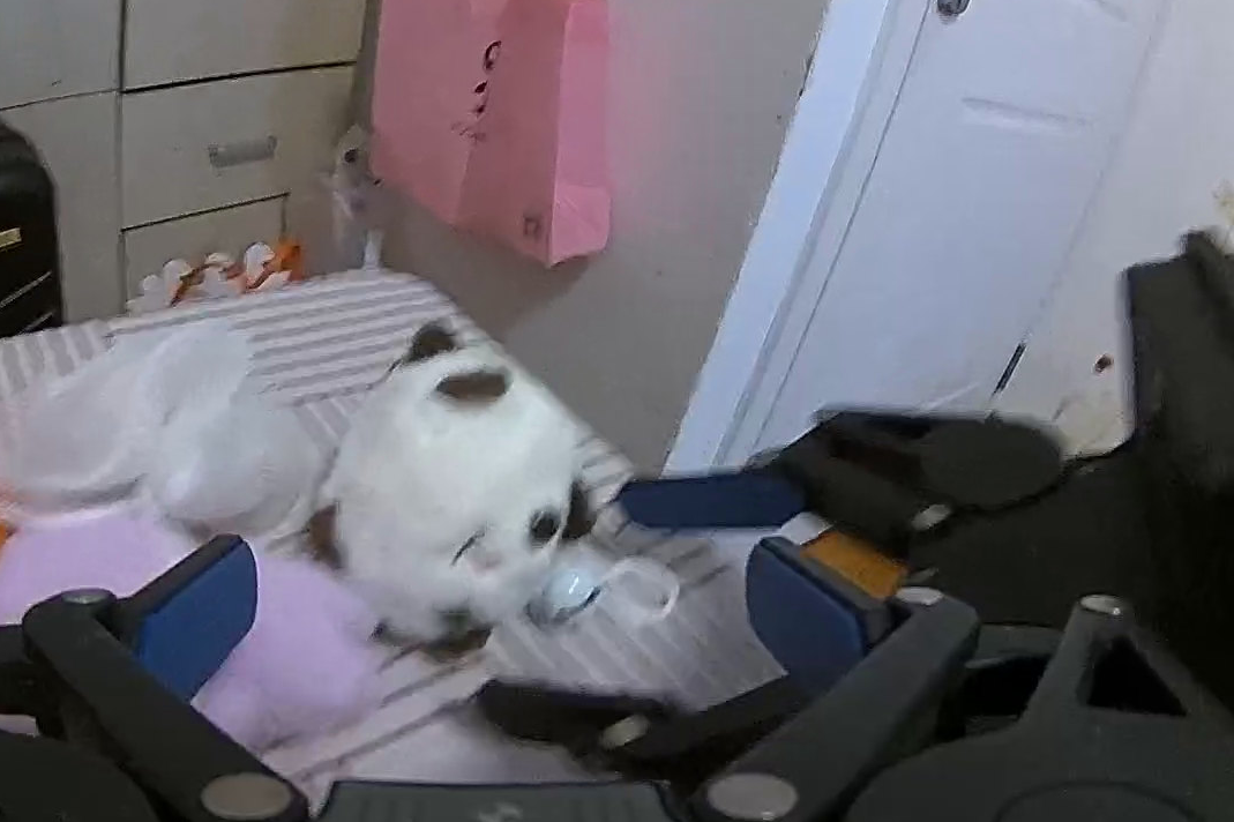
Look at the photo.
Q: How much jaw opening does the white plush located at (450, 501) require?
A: approximately 6.5 cm
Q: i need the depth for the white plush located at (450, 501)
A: approximately 20.7 cm
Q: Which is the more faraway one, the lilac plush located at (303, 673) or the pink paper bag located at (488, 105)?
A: the pink paper bag
